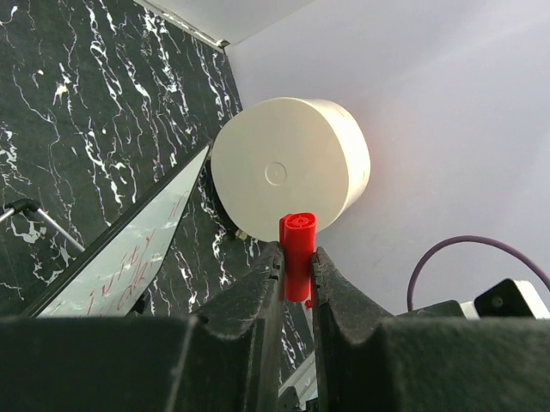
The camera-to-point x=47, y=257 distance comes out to 38 cm.
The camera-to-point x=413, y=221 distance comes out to 74 cm.
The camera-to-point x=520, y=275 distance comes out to 65 cm.
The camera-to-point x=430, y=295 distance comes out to 73 cm.
